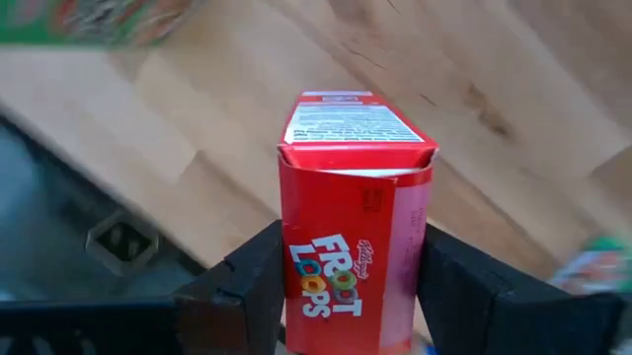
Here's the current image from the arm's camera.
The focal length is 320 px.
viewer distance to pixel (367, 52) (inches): 8.6
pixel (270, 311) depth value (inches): 3.0
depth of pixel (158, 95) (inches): 10.0
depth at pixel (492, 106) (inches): 8.7
